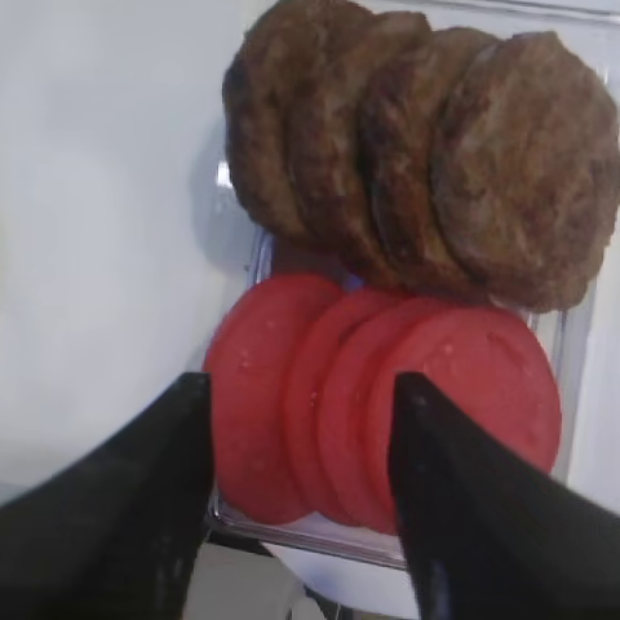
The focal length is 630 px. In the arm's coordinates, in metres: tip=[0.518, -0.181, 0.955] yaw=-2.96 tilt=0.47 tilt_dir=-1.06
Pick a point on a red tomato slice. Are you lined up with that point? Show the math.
Red tomato slice: at (257, 339)
Going straight down, the gripper lands at: (340, 383)
Error right in the picture ≈ -0.025 m
Error up in the picture ≈ 0.015 m
Picture right, in the arm's axes = (cos(yaw), sin(yaw)) = (cos(-2.96), sin(-2.96)) = (-0.984, -0.181)
Picture up, in the arm's axes = (-sin(yaw), cos(yaw)) = (0.181, -0.984)
Move = error right * picture right + error up * picture up = -0.025 * (-0.984, -0.181) + 0.015 * (0.181, -0.984) = (0.027, -0.010) m
Goal = tip + move = (0.518, -0.181) + (0.027, -0.010) = (0.545, -0.191) m
Distance to move = sqrt(0.027^2 + (-0.010)^2) = 0.029 m
Lined up (within 0.02 m)? 0.029 >= 0.02, so no
